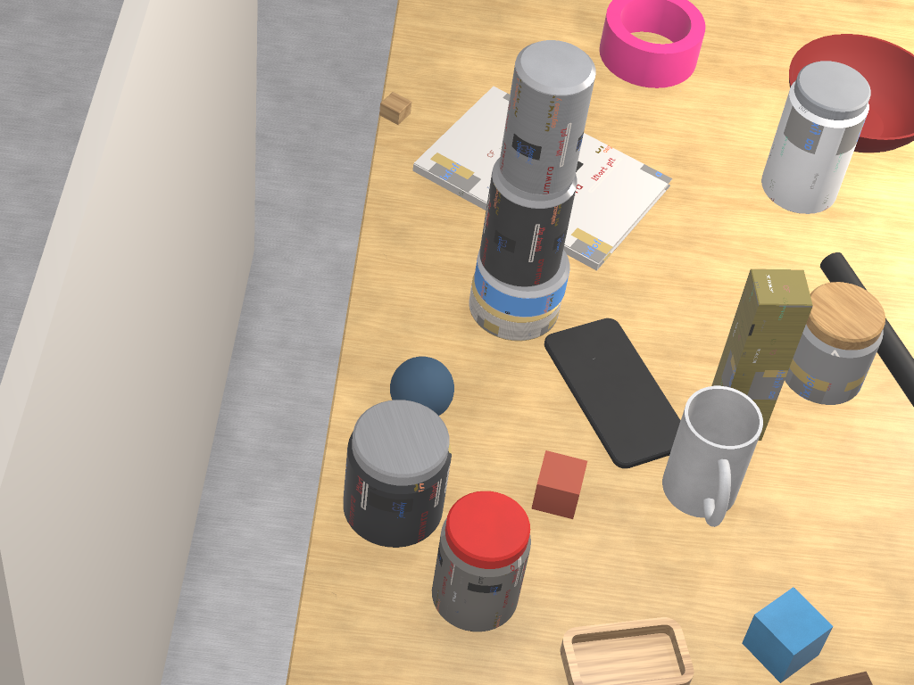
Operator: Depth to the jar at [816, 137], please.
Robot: Approx. 1.69m.
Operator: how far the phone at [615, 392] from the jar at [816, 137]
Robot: Approx. 0.33m.
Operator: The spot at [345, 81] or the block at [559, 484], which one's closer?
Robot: The block at [559, 484].
